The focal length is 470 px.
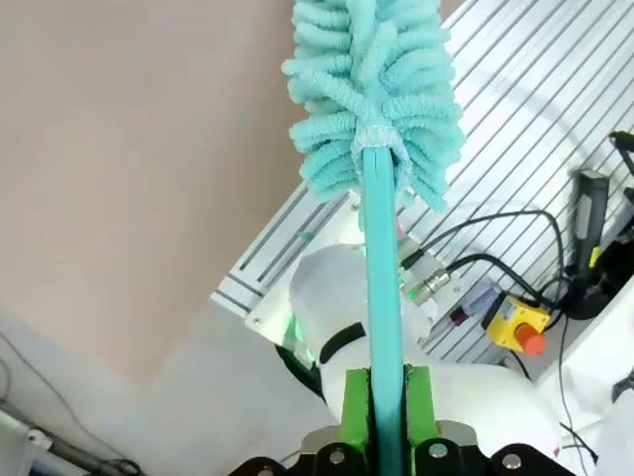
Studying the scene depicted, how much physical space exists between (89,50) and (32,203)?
0.157 meters

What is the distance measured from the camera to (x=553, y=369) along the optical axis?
0.648 meters

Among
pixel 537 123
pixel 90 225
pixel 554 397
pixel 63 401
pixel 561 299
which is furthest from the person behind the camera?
pixel 63 401

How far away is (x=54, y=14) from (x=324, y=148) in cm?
35.1

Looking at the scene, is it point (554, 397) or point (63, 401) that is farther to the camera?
point (63, 401)

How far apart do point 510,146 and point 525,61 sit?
0.401 ft

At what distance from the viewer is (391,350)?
12.9cm

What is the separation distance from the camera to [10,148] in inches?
15.05

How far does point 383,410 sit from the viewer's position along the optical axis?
126 mm

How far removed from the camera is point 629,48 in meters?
0.568

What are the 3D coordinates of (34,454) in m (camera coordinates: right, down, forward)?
(-1.106, 0.800, 1.429)

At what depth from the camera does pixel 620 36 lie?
56.0 centimetres

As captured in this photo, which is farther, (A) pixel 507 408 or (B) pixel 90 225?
(B) pixel 90 225

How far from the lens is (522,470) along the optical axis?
0.284ft

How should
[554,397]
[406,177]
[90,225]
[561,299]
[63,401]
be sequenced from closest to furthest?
[406,177] < [90,225] < [554,397] < [561,299] < [63,401]

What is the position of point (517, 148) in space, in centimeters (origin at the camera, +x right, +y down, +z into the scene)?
(27.8, -12.8, 60.8)

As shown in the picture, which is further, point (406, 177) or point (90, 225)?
point (90, 225)

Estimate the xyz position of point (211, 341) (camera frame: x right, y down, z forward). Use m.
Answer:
(-0.355, 0.341, 1.520)

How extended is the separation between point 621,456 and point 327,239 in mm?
530

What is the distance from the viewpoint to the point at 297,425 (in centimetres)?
173.8

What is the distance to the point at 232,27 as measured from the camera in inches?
14.87

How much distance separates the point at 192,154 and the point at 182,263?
0.364ft

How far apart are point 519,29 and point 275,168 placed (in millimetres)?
391
